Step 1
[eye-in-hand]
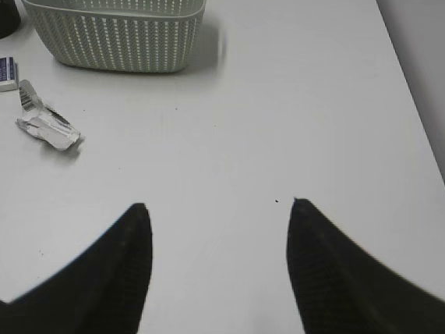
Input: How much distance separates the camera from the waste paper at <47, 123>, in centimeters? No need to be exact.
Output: 41 centimeters.
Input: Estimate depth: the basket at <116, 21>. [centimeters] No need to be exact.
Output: 41 centimeters.
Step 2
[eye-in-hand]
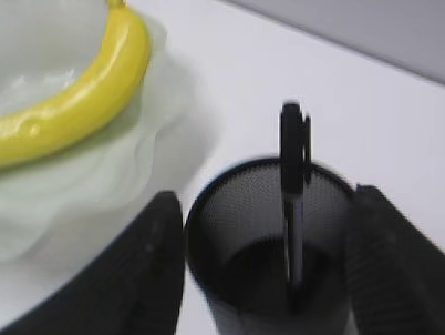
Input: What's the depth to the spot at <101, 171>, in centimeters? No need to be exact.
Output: 38 centimeters.
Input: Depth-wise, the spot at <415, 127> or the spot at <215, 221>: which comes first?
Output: The spot at <215, 221>.
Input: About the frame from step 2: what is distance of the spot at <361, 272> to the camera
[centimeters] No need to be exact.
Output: 11 centimeters.
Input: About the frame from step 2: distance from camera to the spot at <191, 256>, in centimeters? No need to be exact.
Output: 24 centimeters.
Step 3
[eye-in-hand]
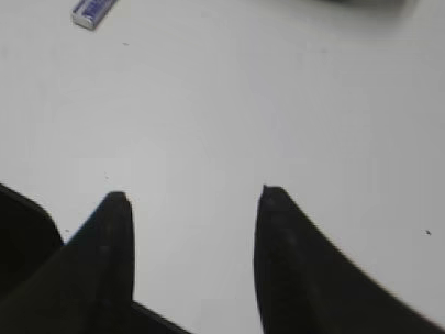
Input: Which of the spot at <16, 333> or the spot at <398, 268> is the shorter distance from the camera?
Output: The spot at <16, 333>.
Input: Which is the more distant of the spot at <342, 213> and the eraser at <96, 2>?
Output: The eraser at <96, 2>.
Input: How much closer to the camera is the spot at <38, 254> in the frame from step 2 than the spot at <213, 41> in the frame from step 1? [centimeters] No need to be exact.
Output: 19 centimeters.
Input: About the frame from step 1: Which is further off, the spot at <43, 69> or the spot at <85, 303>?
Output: The spot at <43, 69>.
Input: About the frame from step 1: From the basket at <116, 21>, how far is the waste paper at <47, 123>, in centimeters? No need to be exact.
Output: 13 centimeters.
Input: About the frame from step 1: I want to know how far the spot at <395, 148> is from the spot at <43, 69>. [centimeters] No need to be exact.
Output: 43 centimeters.
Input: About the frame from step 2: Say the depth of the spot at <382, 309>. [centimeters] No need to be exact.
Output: 10 centimeters.
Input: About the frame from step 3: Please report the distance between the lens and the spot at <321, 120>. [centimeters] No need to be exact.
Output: 41 centimeters.
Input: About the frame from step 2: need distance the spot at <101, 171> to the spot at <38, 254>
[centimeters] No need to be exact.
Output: 7 centimeters.
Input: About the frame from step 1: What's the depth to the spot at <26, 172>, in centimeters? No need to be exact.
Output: 39 centimeters.
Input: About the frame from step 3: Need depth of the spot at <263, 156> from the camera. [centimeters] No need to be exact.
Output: 39 centimeters.
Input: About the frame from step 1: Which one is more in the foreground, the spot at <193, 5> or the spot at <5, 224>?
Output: The spot at <5, 224>.
